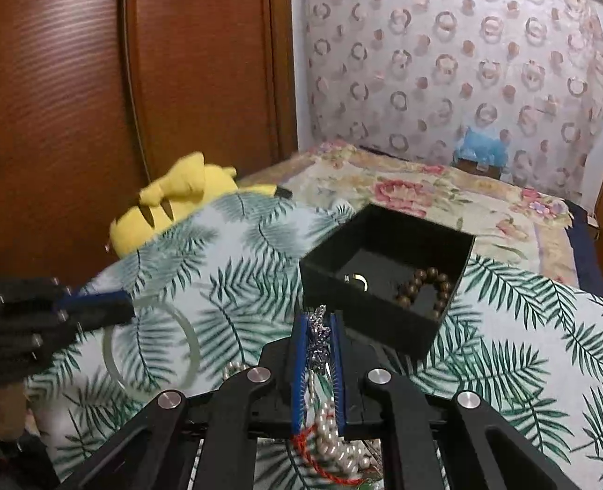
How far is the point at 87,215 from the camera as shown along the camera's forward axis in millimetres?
759

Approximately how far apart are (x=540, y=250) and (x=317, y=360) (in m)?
1.01

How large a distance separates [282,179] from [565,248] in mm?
1141

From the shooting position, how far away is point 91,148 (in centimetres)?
70.4

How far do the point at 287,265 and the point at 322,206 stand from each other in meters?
0.71

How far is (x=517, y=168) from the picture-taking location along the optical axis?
1524 millimetres

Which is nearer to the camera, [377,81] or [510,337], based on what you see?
[510,337]

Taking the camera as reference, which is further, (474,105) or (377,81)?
(377,81)

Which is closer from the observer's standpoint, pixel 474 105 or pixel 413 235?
pixel 413 235

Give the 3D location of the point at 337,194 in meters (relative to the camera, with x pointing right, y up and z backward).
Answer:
(0.141, 0.196, -1.114)

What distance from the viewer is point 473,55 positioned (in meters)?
1.34

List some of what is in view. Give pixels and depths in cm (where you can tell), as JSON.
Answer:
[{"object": "silver sparkly chain", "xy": [319, 335]}, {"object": "open black square box", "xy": [367, 306], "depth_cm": 21.9}]

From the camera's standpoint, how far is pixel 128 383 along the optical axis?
21.2 cm

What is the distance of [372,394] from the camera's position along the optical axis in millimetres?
74

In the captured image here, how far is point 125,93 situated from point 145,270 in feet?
2.50

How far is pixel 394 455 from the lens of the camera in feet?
0.16

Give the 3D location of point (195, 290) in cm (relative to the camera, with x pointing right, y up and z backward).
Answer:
(-12.1, -5.1, -31.2)

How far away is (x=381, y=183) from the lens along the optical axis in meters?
1.19
